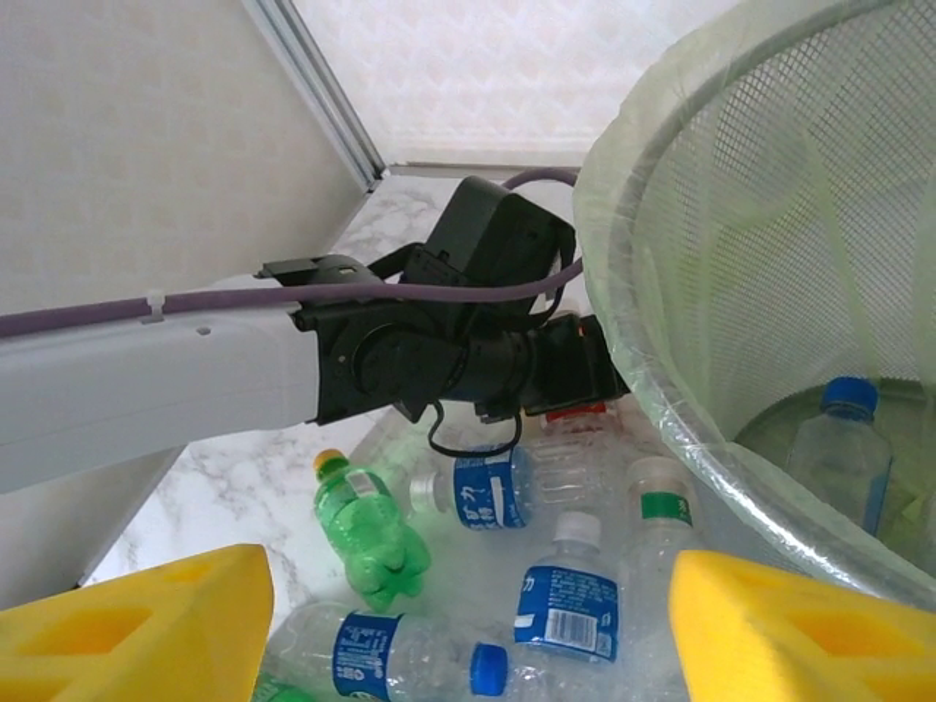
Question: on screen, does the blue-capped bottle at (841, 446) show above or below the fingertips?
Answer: above

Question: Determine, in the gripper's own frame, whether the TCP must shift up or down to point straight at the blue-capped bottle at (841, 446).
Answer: down

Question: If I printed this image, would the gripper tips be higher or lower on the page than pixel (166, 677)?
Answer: higher

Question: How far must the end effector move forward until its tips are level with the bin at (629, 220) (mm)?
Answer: 141 millimetres

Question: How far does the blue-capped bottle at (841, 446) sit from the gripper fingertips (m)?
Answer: 0.355 metres

